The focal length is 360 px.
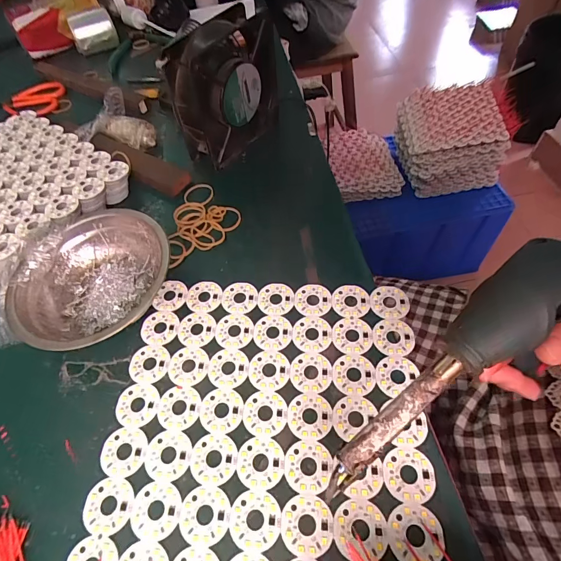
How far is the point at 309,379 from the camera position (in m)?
0.265

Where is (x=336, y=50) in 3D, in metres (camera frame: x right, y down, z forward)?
(0.178, -0.729, 1.145)

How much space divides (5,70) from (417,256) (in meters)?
1.025

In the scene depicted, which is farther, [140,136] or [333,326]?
[140,136]

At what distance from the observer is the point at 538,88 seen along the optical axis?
147.3cm

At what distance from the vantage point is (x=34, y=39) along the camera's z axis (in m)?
0.561

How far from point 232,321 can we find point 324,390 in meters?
0.091

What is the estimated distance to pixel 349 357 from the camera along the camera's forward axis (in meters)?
0.272

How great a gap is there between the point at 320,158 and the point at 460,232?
0.792m

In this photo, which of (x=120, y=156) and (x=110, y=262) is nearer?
(x=110, y=262)

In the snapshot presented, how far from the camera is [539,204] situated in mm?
1420

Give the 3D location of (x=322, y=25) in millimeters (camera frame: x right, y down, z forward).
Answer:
(120, -721, 1019)

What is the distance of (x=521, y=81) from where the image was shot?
145.5cm

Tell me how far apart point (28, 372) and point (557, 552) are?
1.367 ft

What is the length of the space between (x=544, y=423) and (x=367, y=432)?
0.193m

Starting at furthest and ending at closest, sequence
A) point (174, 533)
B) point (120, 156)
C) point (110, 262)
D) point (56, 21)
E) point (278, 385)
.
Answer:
1. point (56, 21)
2. point (120, 156)
3. point (110, 262)
4. point (278, 385)
5. point (174, 533)

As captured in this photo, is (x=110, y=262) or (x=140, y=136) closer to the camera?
(x=110, y=262)

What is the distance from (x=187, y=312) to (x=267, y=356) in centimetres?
7.9

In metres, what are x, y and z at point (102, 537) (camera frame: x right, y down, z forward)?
(-0.107, 0.155, 0.219)

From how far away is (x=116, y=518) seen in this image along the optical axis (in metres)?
0.223

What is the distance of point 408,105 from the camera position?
39.80 inches

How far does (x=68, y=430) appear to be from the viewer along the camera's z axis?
25.5 centimetres

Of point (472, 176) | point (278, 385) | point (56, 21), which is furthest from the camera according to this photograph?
point (472, 176)
